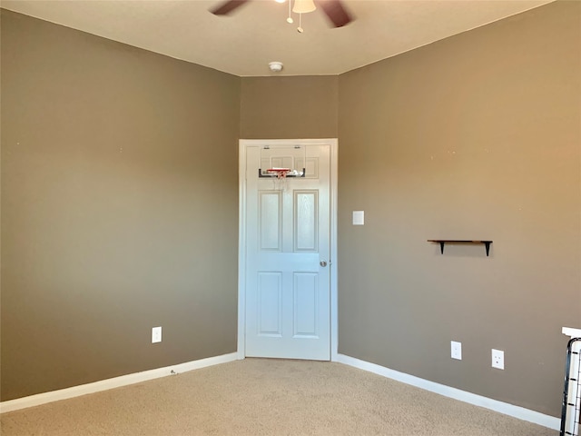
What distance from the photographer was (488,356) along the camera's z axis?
270cm

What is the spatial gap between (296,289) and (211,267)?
808mm

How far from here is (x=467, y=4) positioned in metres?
2.51

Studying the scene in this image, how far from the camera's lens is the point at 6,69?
265 centimetres

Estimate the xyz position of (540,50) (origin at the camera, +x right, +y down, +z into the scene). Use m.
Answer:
(1.57, -1.05, 2.51)

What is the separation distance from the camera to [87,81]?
2965mm

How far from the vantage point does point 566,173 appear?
94.5 inches

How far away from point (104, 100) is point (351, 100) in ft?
6.72

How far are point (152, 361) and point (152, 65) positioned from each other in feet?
7.86

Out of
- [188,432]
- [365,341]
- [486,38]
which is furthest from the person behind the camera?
[365,341]

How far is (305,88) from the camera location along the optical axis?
3.73 m

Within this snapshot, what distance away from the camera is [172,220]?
335cm

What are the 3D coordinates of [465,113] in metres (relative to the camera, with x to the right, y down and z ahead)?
(1.25, -0.74, 2.86)

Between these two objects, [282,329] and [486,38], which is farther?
[282,329]

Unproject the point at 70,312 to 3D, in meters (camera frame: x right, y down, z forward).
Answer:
(-1.57, 0.68, 2.85)

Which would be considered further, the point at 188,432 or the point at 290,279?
the point at 290,279

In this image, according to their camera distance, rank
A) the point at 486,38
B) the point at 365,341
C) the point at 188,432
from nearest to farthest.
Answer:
the point at 188,432
the point at 486,38
the point at 365,341

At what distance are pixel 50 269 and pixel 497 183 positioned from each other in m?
3.12

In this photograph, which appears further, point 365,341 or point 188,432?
point 365,341

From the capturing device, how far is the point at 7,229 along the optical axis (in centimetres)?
263

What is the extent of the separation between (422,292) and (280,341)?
1395 mm

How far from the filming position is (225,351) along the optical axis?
143 inches

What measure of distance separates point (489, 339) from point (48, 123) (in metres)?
3.39
